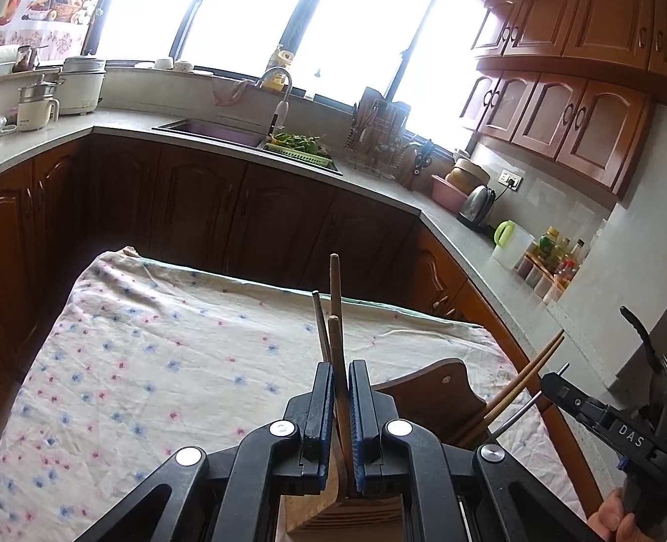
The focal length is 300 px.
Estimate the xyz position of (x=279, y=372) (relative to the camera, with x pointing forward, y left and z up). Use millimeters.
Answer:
(351, 66, -122)

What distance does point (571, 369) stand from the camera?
54.1 centimetres

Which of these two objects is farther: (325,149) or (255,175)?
(325,149)

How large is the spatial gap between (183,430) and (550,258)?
53.04 inches

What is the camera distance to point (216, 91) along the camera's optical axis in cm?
130.7

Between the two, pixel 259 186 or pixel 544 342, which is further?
pixel 259 186

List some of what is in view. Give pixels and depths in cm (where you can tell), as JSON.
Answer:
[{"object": "slatted wooden utensil holder", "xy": [347, 510], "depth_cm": 14.5}, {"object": "floral cloth", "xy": [155, 365], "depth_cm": 28.7}, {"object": "wooden utensil handle", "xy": [335, 345]}, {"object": "dark wooden board", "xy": [438, 397], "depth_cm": 19.3}]

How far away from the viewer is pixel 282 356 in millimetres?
374

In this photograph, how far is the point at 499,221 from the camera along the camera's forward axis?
1456 millimetres

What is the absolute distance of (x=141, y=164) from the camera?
96.5 centimetres

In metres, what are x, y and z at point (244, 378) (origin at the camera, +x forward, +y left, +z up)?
(0.323, 0.103, -0.122)

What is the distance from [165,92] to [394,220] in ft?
4.57

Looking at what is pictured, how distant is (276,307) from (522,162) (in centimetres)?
159.0

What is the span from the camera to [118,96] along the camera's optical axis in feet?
3.93

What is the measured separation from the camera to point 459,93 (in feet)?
5.21

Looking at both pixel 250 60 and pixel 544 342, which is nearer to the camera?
pixel 544 342

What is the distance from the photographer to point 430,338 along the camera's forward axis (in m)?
0.53

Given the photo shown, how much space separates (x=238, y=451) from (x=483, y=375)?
1.794 feet
